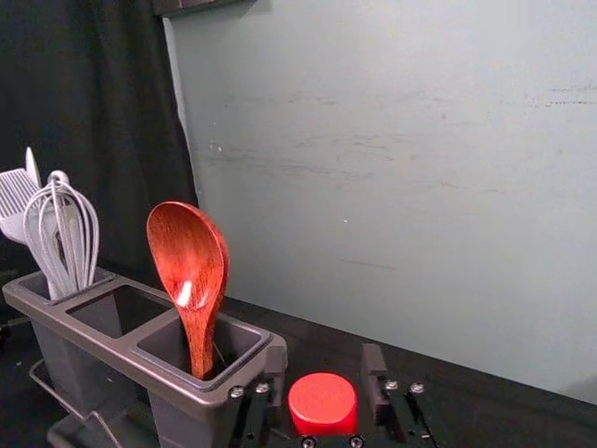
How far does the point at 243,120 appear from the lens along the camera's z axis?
0.801 metres

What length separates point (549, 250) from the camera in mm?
589

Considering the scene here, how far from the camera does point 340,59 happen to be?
65.4cm

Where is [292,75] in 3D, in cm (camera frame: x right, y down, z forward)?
(-1.1, -29.0, 71.0)

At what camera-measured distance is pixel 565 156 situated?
540 millimetres

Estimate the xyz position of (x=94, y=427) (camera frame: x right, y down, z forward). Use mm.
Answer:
(-183, 183, 327)

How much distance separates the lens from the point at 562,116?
52.7 cm

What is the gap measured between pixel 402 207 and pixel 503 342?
1.016 feet

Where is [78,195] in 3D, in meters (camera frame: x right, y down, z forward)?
(-0.154, -0.021, 0.256)

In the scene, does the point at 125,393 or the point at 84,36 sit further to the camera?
the point at 84,36

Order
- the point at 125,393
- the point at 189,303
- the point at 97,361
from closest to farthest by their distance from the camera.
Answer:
1. the point at 189,303
2. the point at 97,361
3. the point at 125,393

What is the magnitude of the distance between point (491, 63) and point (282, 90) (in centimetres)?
37.1

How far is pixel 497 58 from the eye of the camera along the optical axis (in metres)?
0.542

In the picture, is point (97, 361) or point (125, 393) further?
point (125, 393)

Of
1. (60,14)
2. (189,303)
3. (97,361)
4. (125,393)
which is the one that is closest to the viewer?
(189,303)

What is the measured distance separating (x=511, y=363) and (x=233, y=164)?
27.56 inches

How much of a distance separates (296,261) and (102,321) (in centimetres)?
60.5

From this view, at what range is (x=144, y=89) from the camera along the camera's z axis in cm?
82.0

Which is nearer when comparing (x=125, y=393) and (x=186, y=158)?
(x=125, y=393)

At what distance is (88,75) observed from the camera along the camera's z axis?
29.64 inches

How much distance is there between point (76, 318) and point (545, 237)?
0.647 meters

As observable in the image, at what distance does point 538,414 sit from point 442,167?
399 mm

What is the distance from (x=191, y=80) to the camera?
83.8cm
